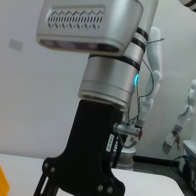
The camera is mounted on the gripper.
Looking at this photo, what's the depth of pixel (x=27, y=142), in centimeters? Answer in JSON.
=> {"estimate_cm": 74.0}
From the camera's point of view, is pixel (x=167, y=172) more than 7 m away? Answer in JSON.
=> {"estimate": false}
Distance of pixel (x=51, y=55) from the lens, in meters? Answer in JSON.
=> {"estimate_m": 0.706}
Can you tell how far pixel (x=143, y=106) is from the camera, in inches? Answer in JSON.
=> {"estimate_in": 92.0}
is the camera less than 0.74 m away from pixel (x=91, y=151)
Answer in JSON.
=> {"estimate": true}
